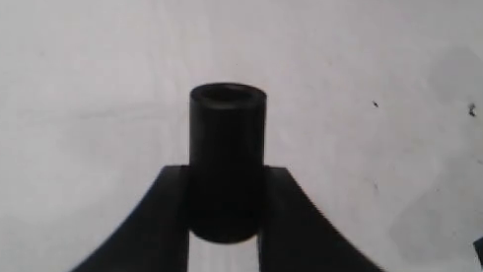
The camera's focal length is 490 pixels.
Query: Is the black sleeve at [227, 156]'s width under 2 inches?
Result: Yes
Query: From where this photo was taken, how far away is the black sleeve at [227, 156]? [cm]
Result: 10.9 centimeters
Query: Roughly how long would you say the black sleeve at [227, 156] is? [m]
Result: 0.038 meters
